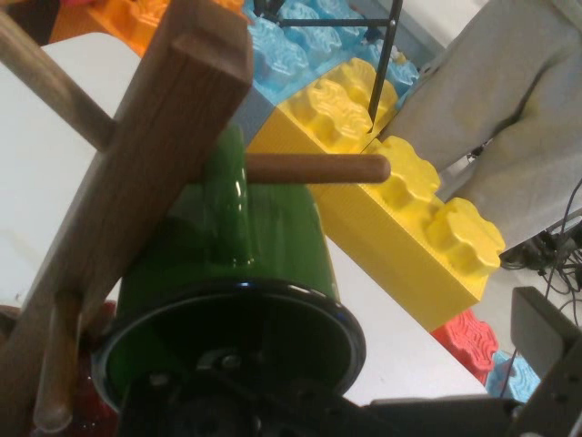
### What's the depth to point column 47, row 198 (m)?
about 0.445 metres

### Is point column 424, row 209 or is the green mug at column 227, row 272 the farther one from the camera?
point column 424, row 209

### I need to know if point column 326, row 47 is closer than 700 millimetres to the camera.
nope

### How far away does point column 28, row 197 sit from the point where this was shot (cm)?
about 43.7 centimetres

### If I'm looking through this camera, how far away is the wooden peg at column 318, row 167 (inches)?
about 6.6 inches

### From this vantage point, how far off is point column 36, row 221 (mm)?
about 429 millimetres

